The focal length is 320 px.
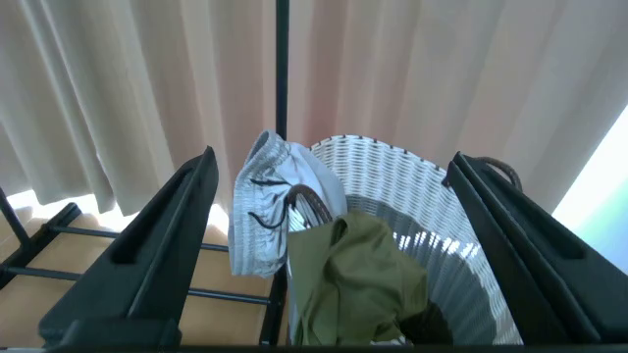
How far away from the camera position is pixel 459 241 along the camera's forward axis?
596mm

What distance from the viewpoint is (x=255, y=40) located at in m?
0.736

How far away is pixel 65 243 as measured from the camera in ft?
2.896

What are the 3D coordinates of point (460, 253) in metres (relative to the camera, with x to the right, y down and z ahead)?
(0.288, 0.150, 0.605)

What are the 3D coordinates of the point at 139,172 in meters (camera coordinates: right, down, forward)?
(-0.519, -0.010, 0.958)

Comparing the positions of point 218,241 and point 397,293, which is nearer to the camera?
point 397,293

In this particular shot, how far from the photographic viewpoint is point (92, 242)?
2.926ft

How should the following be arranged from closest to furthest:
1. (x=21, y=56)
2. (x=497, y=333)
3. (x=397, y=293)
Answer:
1. (x=397, y=293)
2. (x=497, y=333)
3. (x=21, y=56)

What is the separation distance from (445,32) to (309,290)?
0.691m

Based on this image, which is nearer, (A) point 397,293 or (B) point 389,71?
(A) point 397,293

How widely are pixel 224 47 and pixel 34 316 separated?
30.18 inches

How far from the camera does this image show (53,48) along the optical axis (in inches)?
28.53

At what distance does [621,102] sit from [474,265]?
55.0cm

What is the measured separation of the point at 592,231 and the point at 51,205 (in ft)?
5.075

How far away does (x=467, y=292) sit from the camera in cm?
60.0

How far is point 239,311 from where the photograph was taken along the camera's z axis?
749 millimetres

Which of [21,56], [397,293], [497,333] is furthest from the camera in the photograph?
[21,56]

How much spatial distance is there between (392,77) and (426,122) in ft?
0.595

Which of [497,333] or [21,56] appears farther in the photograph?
[21,56]

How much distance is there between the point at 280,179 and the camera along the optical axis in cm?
44.0

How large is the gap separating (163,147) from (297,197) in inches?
24.43

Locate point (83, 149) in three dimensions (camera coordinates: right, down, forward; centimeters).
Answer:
(-64.6, -7.3, 89.4)

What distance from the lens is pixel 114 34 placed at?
0.718 meters
